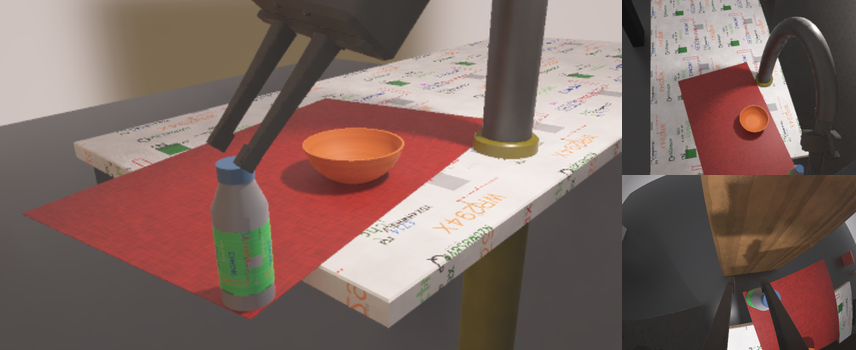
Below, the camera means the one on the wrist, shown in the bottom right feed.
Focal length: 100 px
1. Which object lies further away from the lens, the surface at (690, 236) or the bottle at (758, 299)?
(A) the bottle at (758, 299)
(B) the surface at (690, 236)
B
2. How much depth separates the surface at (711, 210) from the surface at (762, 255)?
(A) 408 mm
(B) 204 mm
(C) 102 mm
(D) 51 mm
A
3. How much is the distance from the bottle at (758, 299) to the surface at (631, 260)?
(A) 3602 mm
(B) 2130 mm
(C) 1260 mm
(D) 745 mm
B
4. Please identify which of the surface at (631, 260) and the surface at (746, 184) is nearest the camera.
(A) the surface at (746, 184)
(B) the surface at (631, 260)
A
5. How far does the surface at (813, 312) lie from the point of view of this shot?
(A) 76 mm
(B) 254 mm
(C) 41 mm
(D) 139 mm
B
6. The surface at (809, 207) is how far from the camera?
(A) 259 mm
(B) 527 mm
A
